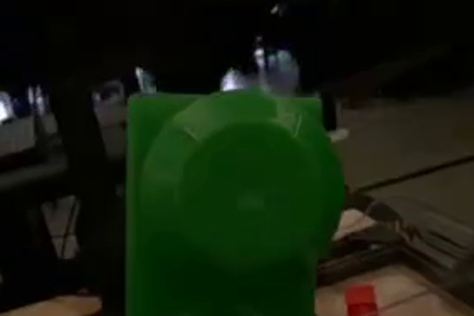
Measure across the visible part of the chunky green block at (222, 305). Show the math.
Actual size ≈ 2.9 cm
Edges: (126, 304), (311, 306)
Size in pixels = sqrt((311 - 126)^2 + (306 - 304)^2) = 185 px
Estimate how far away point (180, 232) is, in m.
0.073
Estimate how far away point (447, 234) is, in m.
0.691
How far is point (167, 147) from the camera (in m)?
0.074
